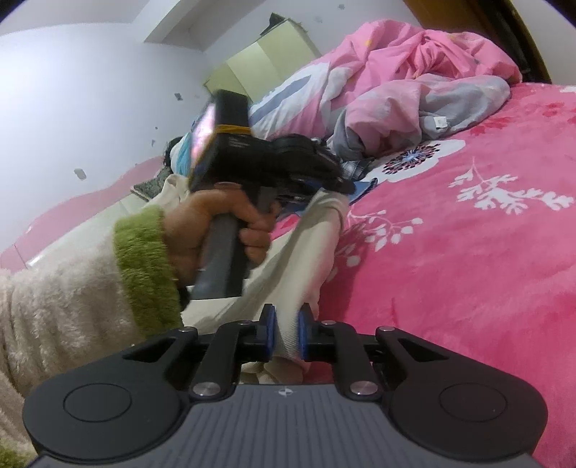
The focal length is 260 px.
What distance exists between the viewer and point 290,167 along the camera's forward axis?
209mm

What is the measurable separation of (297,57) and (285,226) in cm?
198.1

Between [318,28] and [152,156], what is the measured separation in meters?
1.892

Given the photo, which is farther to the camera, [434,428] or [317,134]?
[317,134]

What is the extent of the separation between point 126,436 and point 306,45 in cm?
241.4

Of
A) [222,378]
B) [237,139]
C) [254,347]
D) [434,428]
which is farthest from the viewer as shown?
[237,139]

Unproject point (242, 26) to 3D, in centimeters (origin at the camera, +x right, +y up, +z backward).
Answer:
(-47.6, 228.8, -205.9)

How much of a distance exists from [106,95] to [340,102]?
1678 millimetres

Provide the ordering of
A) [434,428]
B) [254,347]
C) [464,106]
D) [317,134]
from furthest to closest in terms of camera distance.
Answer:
1. [317,134]
2. [464,106]
3. [254,347]
4. [434,428]

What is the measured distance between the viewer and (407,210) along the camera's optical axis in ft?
0.954

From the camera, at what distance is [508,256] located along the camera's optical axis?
0.441 feet

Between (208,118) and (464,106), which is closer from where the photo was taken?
(208,118)

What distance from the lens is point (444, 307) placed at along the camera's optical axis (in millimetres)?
139

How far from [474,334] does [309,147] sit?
0.170 meters

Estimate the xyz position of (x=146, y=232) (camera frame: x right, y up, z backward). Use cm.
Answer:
(-10.4, 1.2, -17.9)

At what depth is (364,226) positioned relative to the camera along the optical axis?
326 millimetres

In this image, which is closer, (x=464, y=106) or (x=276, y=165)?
(x=276, y=165)

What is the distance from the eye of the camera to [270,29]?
5.644 ft

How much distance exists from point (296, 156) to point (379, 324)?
0.135 meters

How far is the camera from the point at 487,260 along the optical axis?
5.70 inches

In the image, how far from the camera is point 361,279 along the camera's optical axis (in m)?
0.223

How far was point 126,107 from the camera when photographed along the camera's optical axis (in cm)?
144.8

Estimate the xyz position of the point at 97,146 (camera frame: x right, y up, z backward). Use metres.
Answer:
(-1.147, 0.612, -1.231)
